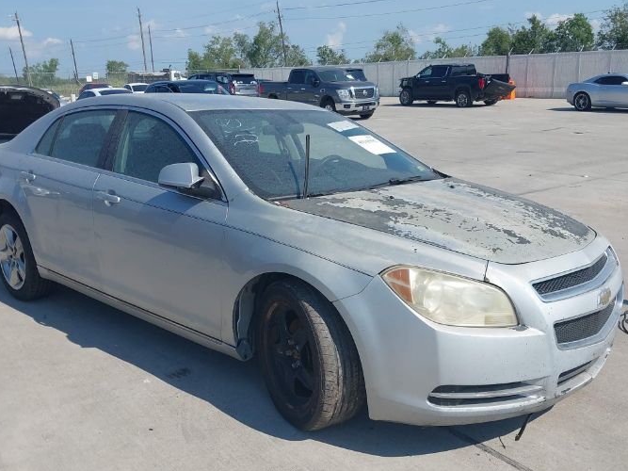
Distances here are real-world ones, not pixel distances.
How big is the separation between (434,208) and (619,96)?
25026mm

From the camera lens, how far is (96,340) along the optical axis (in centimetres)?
476

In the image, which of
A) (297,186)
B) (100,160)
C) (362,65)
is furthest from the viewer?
(362,65)

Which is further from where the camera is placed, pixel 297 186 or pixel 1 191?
pixel 1 191

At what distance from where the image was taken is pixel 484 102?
109ft

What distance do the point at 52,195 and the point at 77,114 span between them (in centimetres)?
66

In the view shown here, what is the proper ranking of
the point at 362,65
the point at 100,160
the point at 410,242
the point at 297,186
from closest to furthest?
1. the point at 410,242
2. the point at 297,186
3. the point at 100,160
4. the point at 362,65

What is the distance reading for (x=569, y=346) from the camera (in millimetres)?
3188

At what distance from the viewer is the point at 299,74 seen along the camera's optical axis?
2661cm

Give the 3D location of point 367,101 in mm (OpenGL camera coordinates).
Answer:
(1971, 4927, -25641)

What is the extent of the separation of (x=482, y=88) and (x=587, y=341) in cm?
2892

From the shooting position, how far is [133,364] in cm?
436

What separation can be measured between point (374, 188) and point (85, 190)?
1945mm

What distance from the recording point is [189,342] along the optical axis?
15.4 ft

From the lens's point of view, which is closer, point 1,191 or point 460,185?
point 460,185

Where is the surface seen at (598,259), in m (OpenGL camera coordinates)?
(1.47, -0.12, -3.59)

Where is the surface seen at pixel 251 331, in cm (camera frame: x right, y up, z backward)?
(-34, -53, -381)

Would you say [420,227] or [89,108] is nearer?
[420,227]

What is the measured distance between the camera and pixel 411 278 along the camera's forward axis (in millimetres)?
3086

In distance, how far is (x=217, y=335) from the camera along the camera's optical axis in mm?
3844

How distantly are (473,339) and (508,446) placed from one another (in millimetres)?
726

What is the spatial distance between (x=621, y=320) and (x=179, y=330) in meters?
3.11

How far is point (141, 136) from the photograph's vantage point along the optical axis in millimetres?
4464
